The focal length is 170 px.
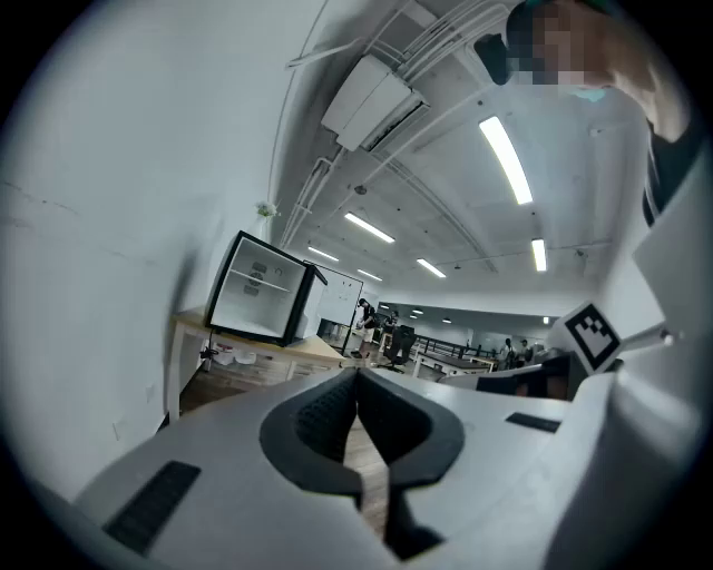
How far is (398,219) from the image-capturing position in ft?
13.411

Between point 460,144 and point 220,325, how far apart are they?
10.678ft

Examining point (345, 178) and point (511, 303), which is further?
point (511, 303)

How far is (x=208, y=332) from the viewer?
0.650 meters

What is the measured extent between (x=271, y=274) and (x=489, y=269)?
6.070 m

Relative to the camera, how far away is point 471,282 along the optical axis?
4.998 metres

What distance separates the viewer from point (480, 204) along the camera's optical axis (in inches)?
103.54

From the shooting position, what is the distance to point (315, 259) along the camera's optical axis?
231.07 inches

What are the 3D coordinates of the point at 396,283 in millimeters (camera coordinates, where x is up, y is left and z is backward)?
(70, -1407, -6052)

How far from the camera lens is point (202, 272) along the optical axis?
2.803ft

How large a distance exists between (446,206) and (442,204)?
175 millimetres

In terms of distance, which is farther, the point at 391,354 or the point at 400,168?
the point at 391,354

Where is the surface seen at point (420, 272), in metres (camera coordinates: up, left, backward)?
(0.473, -2.275, -5.852)

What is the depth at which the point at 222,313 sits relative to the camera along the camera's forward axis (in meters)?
0.778

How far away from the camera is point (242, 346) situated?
0.750 m

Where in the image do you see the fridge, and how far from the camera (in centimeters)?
[261,296], 95.3 centimeters

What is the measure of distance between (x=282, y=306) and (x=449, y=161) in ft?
9.983

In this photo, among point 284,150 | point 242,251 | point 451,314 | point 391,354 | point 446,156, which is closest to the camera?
point 242,251
